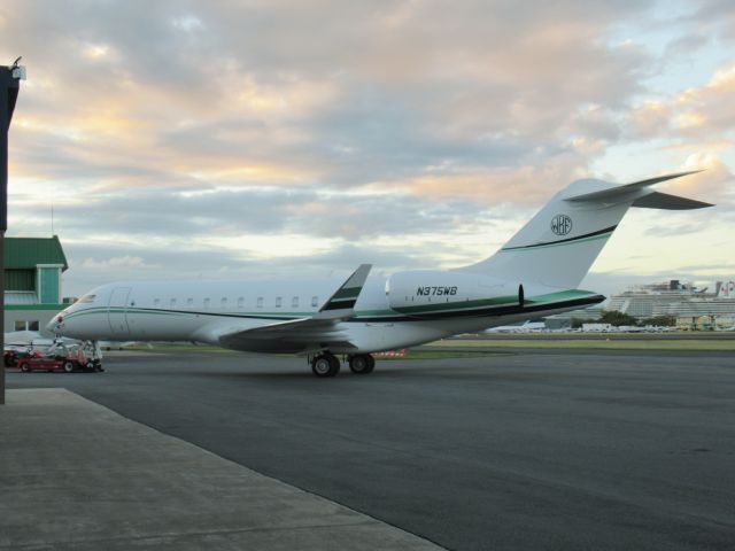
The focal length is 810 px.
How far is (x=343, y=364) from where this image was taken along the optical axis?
1294 inches

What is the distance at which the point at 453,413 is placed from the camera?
14.9 meters

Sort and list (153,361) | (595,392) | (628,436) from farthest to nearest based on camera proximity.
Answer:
(153,361) > (595,392) > (628,436)

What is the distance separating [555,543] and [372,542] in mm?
1343

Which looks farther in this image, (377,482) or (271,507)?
(377,482)

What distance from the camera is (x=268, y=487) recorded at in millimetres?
7898

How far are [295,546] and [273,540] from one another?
0.82 feet

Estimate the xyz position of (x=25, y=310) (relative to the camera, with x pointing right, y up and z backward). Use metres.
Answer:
(-23.67, -2.43, -55.94)

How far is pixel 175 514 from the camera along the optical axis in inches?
262

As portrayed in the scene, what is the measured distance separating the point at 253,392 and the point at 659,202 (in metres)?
13.0

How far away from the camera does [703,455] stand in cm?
1000

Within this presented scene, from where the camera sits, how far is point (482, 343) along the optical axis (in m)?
73.6

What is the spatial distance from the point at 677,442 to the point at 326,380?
14.2m

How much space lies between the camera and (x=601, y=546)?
19.1ft

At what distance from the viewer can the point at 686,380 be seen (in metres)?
23.1

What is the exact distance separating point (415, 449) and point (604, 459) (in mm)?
2399

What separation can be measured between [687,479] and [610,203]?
16.6m

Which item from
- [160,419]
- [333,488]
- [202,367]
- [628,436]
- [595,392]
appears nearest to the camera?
[333,488]

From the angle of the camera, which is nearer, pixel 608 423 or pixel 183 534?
pixel 183 534

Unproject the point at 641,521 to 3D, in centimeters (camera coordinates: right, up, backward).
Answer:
(223, -200, -656)

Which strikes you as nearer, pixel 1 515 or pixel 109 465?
pixel 1 515

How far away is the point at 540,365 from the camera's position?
105 ft

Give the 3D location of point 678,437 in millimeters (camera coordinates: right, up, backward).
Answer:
(4436, -2321, -11531)
